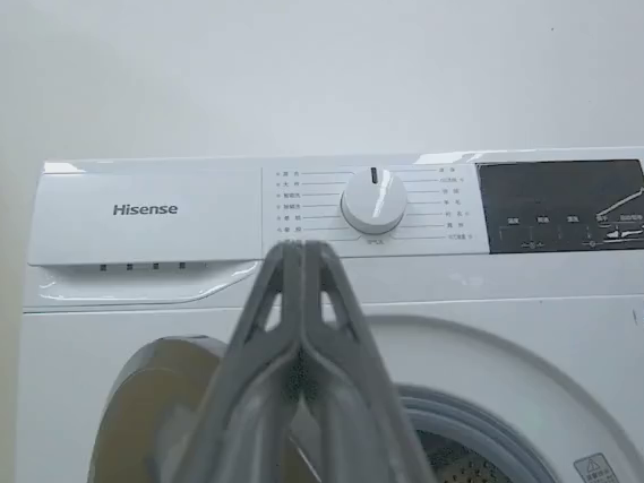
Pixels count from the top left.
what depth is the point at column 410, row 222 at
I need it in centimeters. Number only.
48.9
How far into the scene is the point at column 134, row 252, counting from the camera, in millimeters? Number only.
471
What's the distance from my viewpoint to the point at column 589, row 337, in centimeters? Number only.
46.7
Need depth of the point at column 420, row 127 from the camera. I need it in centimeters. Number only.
95.1
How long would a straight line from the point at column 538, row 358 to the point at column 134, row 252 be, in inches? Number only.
13.8
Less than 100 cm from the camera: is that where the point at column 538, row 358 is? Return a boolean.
True
